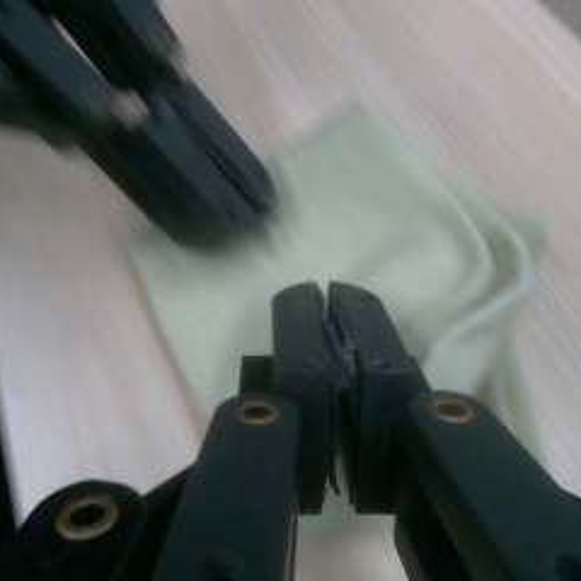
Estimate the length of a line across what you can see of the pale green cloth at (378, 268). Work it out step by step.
Real size ≈ 11.3 cm
Opposite edges: (134, 246), (532, 282)
Size in pixels = √((532 − 134)² + (282 − 246)²) = 400 px
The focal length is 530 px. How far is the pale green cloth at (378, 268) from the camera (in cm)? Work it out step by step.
Depth = focal length × real size ÷ size in pixels = 530 × 11.3 ÷ 400 = 15.0 cm
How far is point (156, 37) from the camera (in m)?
0.122
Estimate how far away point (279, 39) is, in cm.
19.2
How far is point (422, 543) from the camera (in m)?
0.064
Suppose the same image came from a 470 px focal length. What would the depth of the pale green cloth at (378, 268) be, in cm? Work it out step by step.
Depth = focal length × real size ÷ size in pixels = 470 × 11.3 ÷ 400 = 13.3 cm
